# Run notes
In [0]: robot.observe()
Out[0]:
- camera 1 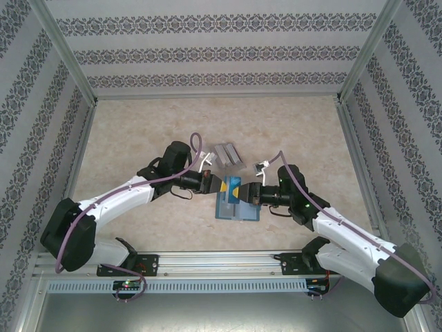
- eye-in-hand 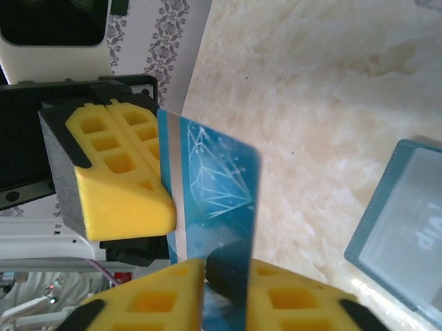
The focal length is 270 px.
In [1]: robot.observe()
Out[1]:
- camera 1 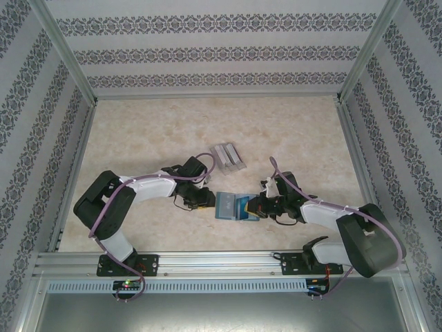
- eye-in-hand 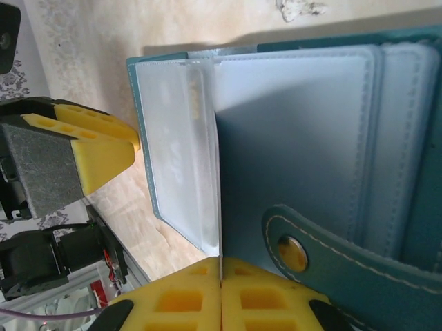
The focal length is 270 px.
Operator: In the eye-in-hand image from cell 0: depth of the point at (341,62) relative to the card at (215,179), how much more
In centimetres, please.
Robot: 19.9 centimeters
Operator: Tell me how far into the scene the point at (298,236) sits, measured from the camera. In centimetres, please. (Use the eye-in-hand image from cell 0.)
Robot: 28.0 centimeters
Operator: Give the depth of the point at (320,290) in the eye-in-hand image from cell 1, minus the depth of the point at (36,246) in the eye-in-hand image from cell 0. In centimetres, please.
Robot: -31.0 centimeters
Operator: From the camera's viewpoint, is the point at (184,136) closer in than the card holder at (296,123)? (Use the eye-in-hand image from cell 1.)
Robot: no
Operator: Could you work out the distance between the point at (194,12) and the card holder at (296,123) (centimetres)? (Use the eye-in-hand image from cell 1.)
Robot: 7.1 centimeters
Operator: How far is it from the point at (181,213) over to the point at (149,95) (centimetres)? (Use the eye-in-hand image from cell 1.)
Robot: 6.5 centimeters
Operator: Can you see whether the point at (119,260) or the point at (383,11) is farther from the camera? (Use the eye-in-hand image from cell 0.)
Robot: the point at (119,260)
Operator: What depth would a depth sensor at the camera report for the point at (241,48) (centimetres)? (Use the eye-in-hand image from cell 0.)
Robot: 46.6 centimeters
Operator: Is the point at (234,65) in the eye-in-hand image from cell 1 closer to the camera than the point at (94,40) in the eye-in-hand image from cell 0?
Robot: yes
